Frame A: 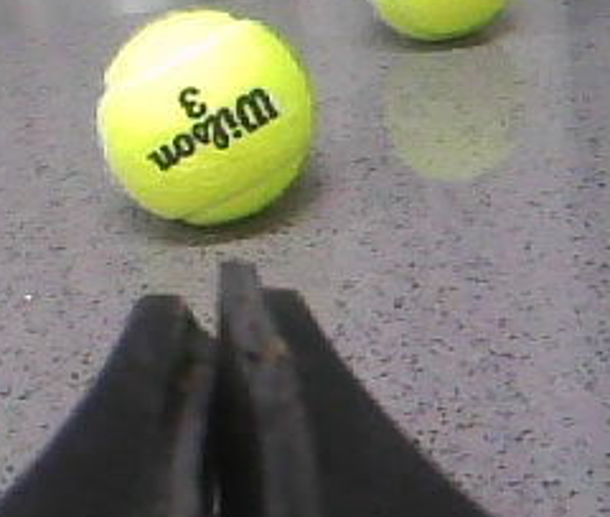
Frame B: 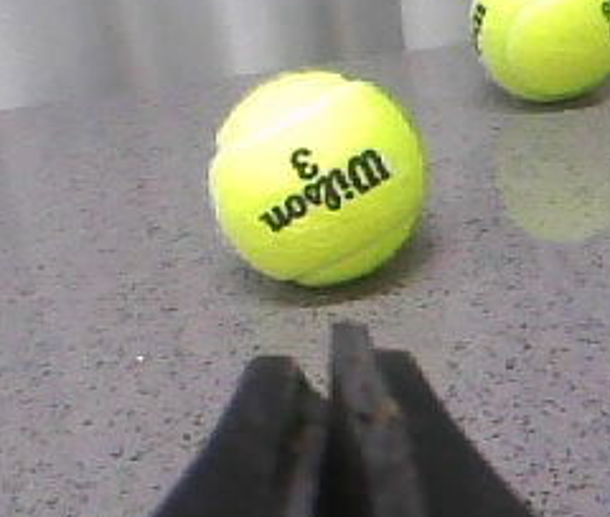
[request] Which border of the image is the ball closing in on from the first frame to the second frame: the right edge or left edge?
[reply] right edge
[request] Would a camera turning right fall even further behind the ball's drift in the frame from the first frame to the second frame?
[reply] no
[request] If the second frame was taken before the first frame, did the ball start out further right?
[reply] yes
